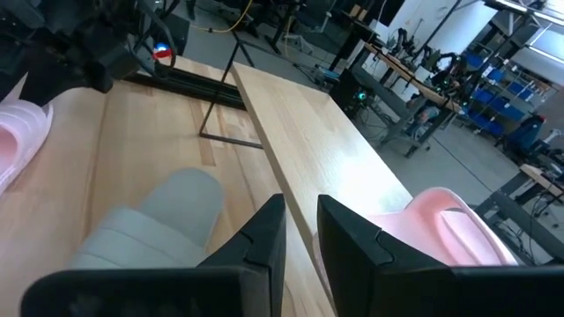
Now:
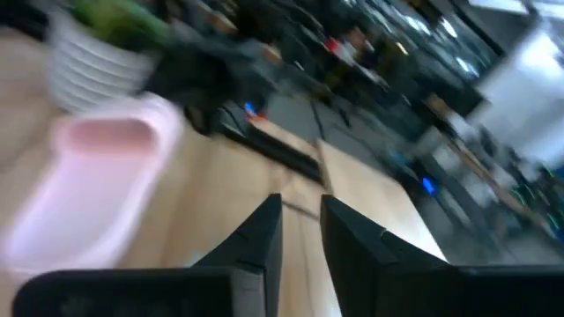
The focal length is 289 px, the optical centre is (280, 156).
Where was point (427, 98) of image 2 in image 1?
[351, 9]
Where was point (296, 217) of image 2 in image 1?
[232, 150]
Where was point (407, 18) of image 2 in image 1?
out of view
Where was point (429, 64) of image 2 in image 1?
out of view
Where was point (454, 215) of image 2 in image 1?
[387, 118]
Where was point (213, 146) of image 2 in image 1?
[120, 96]
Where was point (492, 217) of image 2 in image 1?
[419, 113]
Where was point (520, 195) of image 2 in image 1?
[438, 87]
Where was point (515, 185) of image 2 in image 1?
[433, 79]
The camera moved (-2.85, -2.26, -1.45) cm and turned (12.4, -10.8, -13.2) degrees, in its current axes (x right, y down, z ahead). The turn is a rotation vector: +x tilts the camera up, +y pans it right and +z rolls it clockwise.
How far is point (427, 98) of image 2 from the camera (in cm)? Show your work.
Same point in image 1: (351, 9)
Lens distortion: small
Without the rotation = (351, 9) rotated by (-12.4, 10.8, 13.2) degrees = (429, 98)
Shift in x = 429 − 427 = 2 px, too small to triangulate
Estimated depth ≈ 396.9 cm
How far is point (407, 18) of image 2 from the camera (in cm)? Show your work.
Same point in image 1: out of view, so can't triangulate
Estimated depth ≈ 378.2 cm
